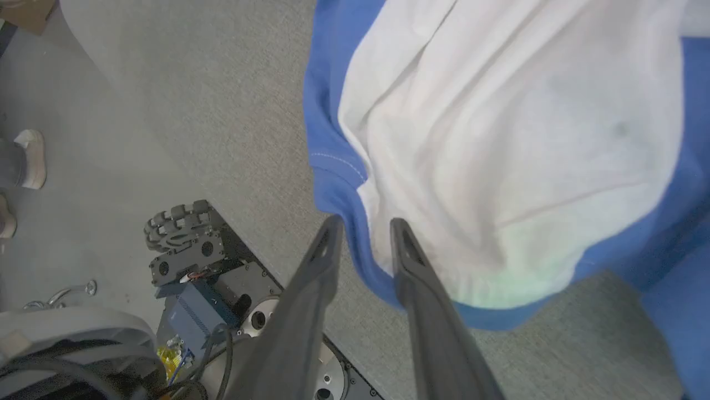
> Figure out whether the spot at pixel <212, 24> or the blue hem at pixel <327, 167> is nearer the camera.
The blue hem at pixel <327, 167>.
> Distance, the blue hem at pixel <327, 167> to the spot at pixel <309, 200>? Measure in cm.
3.5 centimeters.
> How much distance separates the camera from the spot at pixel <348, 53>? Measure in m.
0.132 meters.
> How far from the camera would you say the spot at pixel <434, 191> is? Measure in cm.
12.8 centimeters.
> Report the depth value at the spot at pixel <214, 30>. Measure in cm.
19.8 centimeters.
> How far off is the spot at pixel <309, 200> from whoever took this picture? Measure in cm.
16.4 centimeters.
